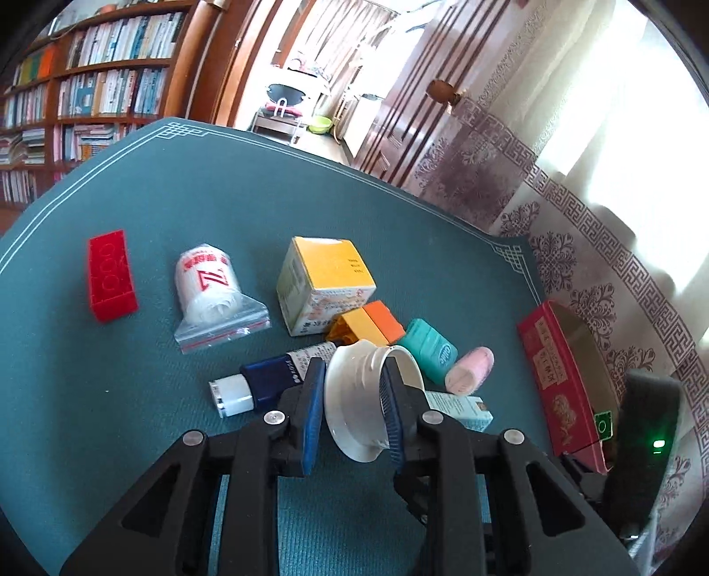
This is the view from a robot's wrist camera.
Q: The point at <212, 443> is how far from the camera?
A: I'd say 66 mm.
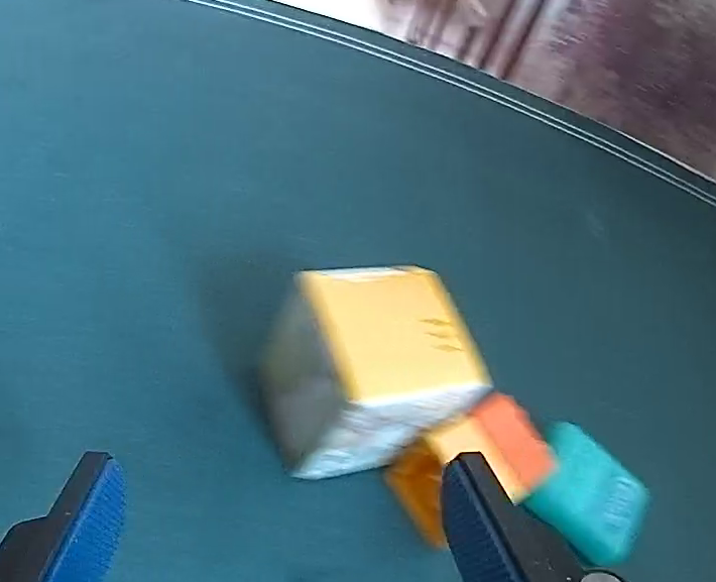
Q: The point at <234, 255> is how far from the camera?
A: I'd say 243 mm.
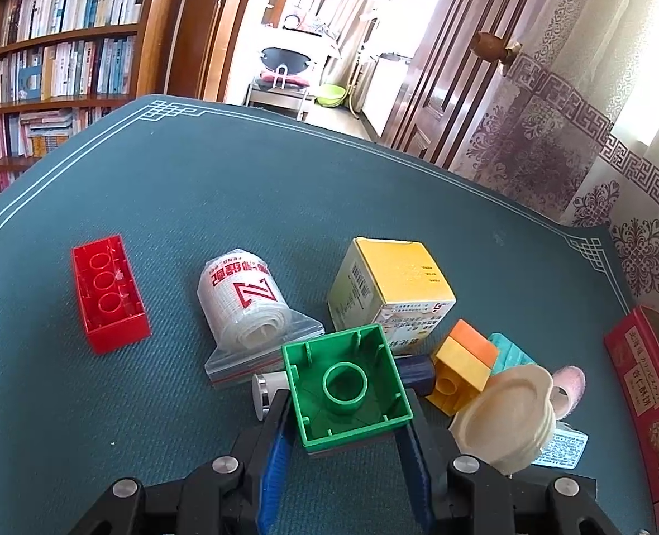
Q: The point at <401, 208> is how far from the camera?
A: I'd say 326 mm.
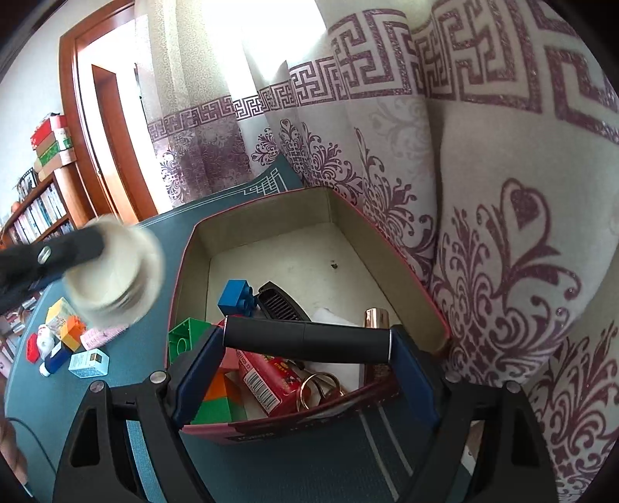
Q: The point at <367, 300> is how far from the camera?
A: I'd say 215 mm.
